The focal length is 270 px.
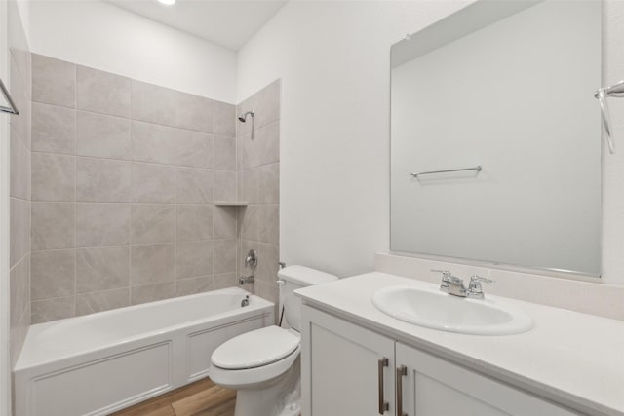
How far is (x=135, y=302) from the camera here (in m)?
2.19

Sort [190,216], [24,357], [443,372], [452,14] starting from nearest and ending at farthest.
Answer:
[443,372] < [452,14] < [24,357] < [190,216]

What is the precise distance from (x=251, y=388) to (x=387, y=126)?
4.92 feet

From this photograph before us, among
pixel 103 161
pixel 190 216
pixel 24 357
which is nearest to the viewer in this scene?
pixel 24 357

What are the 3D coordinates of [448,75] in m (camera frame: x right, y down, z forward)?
(0.62, -0.60, 1.23)

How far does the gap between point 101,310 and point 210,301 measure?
0.79m

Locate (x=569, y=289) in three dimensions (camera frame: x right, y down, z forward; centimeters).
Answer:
(82, 26, 86)

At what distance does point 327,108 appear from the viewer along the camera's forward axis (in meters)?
1.74

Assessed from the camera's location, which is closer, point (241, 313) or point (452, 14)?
point (452, 14)

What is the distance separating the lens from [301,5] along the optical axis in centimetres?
194

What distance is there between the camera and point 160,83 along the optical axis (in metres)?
2.31

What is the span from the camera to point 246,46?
2611 millimetres

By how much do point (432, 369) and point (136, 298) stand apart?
2.30 meters

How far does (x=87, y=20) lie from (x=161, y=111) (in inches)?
28.9

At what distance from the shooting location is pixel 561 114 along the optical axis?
926 millimetres

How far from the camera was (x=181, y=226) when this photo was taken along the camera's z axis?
241cm

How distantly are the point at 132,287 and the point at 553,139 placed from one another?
2721mm

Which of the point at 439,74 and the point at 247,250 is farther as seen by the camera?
the point at 247,250

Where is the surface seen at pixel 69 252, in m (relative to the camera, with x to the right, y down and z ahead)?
(-1.71, 0.32, 1.92)

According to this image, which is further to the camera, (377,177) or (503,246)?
(377,177)

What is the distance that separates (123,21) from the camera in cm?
214

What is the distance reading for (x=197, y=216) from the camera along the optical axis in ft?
8.18

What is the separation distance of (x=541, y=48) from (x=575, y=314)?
2.95 feet
